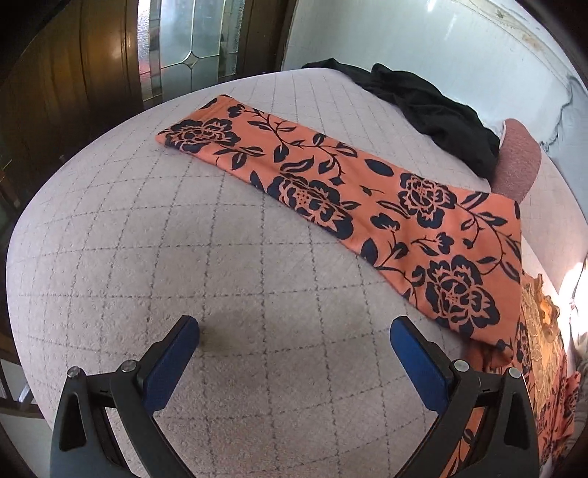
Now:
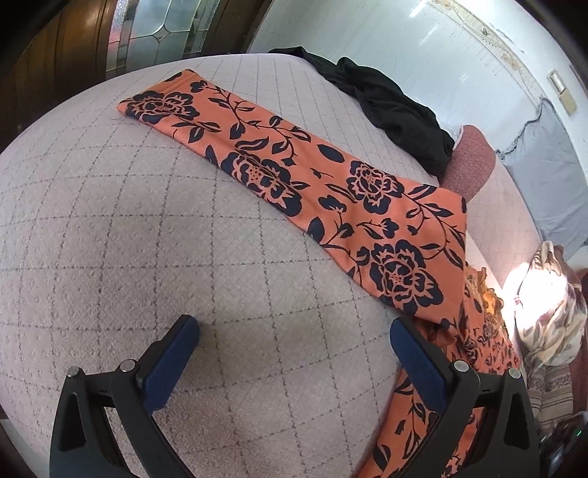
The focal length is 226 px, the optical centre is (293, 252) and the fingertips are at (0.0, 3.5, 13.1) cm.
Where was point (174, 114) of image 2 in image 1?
[215, 141]
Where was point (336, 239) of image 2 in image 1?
[391, 260]
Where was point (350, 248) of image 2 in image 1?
[405, 268]
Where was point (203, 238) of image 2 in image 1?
[253, 267]
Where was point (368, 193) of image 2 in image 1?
[420, 207]
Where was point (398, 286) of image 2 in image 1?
[454, 307]
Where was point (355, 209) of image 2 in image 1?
[409, 226]
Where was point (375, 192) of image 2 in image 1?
[428, 205]
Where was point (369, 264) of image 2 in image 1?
[425, 284]
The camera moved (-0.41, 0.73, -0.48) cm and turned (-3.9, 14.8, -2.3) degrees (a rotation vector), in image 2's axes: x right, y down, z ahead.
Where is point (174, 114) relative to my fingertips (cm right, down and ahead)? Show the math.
Same point in image 1: (215, 141)
Lens distortion: too large to triangulate
Depth by eye ≈ 16.0 cm
Right of the camera ≈ -11.0 cm
Down from the camera ≈ -12.8 cm
Offset = (right, down, depth) − fingertips = (-11.0, -12.8, 16.0) − (0.0, 3.5, 13.1) = (-11.0, -16.3, 2.9) cm
If I closed now, would that point be between the fingertips? no
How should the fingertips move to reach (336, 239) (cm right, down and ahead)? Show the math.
Same point in image 1: (391, 260)
Lens distortion: small
With the camera's turn undone = (391, 260) rotated by (3.9, -14.8, 2.3) degrees = (327, 247)
Parallax in x = 327 − 336 = -9 px, too small to triangulate
Depth by eye ≈ 17.4 cm
Right of the camera = (x − centre x) × depth / focal length = (336 − 293) × 17.4 / 226 = 3.3 cm
Down from the camera = (y − centre y) × depth / focal length = (239 − 252) × 17.4 / 226 = -1.0 cm
Offset = (right, down, depth) − fingertips = (3.3, -1.0, 17.4) − (0.0, 3.5, 13.1) = (3.3, -4.5, 4.3) cm
If I closed now, would that point be between the fingertips? no
